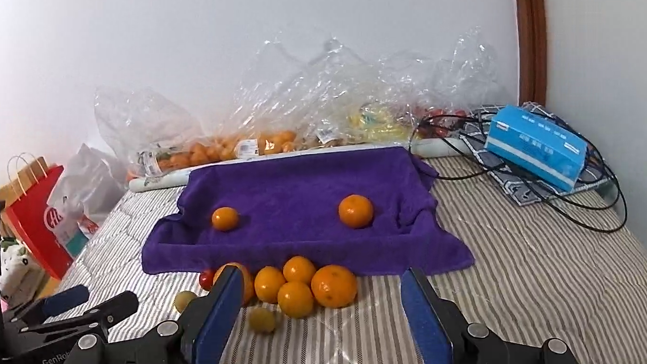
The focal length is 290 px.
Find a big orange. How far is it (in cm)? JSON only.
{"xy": [334, 285], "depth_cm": 25.1}
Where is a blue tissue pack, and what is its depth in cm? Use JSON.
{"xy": [526, 139], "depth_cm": 33.1}
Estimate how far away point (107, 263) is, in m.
0.36
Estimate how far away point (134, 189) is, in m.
0.54
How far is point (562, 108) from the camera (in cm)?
45.6
